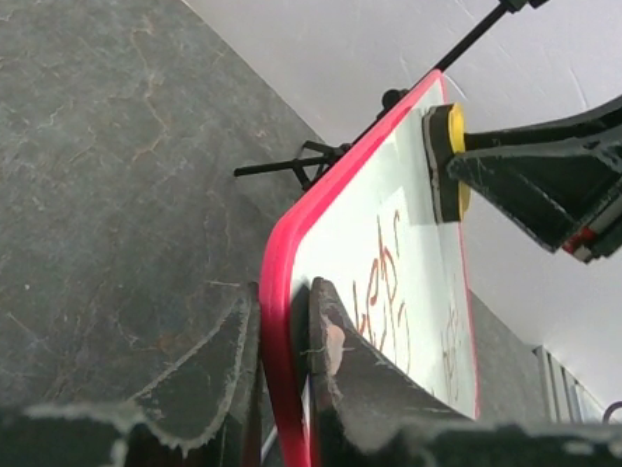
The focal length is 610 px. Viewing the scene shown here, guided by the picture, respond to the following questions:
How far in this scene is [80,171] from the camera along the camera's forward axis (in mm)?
426

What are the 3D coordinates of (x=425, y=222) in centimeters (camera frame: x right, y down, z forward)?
(6.0, -0.6, 32.2)

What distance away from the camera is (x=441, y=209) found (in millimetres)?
367

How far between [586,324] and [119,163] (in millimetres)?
680

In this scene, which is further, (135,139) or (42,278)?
(135,139)

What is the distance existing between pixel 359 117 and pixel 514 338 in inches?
14.41

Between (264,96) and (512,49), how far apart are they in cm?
30.9

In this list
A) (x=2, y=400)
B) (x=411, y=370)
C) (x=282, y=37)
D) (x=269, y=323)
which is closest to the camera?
(x=269, y=323)

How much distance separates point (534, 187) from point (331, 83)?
1.654 ft

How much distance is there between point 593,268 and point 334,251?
746mm

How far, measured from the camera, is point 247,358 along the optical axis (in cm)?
9.9

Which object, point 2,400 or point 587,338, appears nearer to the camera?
point 2,400

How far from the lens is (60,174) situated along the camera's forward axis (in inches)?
16.17

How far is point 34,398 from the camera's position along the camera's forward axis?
298mm

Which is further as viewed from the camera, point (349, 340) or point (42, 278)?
point (42, 278)

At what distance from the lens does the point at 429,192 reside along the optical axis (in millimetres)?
345

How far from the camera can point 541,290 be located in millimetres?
843

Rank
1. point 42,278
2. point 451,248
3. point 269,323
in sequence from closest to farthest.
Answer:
point 269,323 → point 42,278 → point 451,248

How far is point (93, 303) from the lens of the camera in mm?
362

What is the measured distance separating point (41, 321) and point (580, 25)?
0.669 metres

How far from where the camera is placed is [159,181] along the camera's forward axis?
1.592ft

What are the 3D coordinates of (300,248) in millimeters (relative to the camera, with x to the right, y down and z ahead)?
(-3, 4, 145)

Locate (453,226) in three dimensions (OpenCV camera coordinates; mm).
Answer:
(93, -5, 401)
